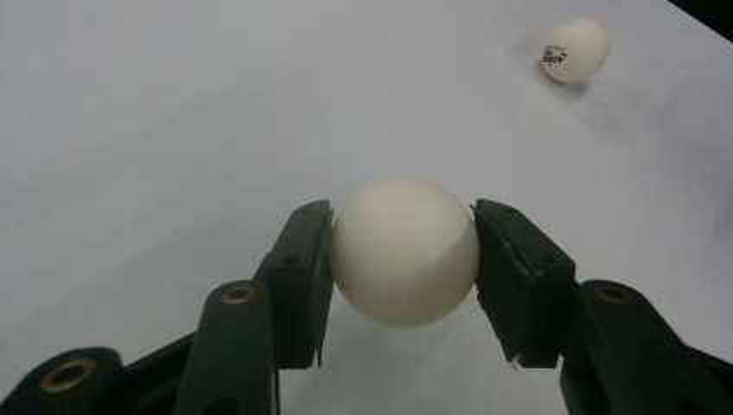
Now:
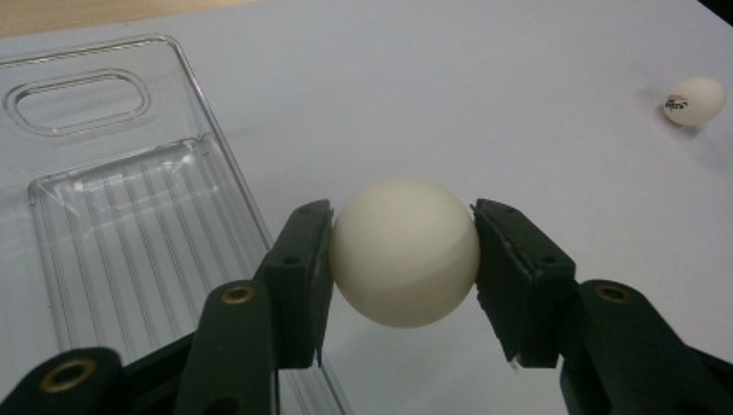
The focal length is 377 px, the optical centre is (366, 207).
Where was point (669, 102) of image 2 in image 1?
[547, 55]
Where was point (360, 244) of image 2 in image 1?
moved
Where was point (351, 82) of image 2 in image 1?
[69, 74]
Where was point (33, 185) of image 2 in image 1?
out of view
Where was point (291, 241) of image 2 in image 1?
on the gripper
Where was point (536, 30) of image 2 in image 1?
out of view
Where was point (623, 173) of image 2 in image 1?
[498, 158]
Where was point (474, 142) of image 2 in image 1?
[277, 144]
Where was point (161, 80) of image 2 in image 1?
out of view
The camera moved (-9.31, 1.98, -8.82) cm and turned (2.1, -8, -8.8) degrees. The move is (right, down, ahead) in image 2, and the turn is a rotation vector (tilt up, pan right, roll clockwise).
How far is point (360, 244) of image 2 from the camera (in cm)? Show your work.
Match in image 1: it moved, so can't triangulate
Estimated depth ≈ 9.0 cm
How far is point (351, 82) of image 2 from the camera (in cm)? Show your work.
Match in image 1: (69, 74)
Lens distortion: small
With the camera's turn undone = (69, 74) rotated by (-2.1, 8, 8.8) degrees = (169, 65)
Parallax in x = 169 - 351 = -182 px
Pixels from centre = 169 - 366 = -197 px
Depth = (focal length * move right - pixels from centre * move ahead) / parallax = (377 * (-9.31) - (-197) * (-8.82)) / (-182) = (-3509.87 - 1737.54) / (-182) = -5247.41 / (-182) = 28.8 cm
